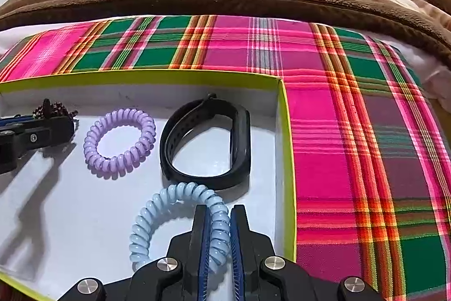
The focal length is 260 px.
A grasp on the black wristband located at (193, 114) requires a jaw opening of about 5 cm.
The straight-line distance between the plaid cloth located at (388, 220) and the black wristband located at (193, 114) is 14 cm.
